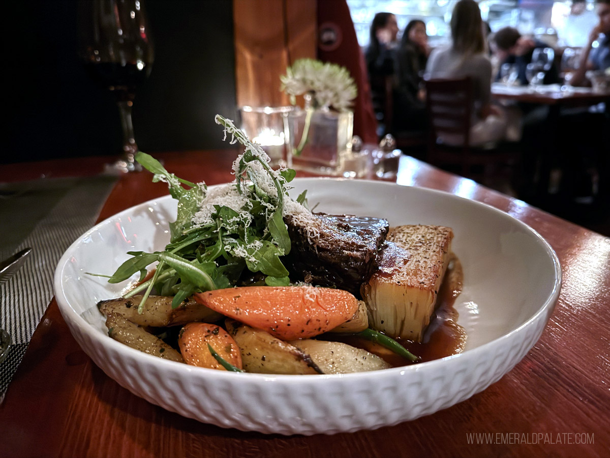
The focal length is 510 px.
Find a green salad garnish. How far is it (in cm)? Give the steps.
Position in the image: (217, 228)
Edges: (124, 296), (291, 170)
Span in pixels = √((291 − 124)² + (296 − 170)²) = 209 px
Physical span ≈ 12.3 cm
Depth = focal length × physical span ÷ span in pixels = 510 × 12.3 ÷ 209 = 30.0 cm
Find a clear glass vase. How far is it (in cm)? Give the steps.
Position in the image: (317, 138)
Edges: (314, 172), (321, 108)
Span in pixels = √((321 − 314)² + (172 − 108)²) = 64 px
Physical span ≈ 8.1 cm
Depth = focal length × physical span ÷ span in pixels = 510 × 8.1 ÷ 64 = 64.5 cm
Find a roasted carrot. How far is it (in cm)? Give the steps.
Position in the image: (283, 308)
Edges: (195, 299), (354, 312)
Span in pixels = √((354 − 195)² + (312 − 299)²) = 160 px
Physical span ≈ 7.5 cm
Depth = focal length × physical span ÷ span in pixels = 510 × 7.5 ÷ 160 = 23.9 cm
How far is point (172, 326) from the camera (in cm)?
27.7
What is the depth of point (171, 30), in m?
0.79
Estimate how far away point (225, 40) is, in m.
0.83
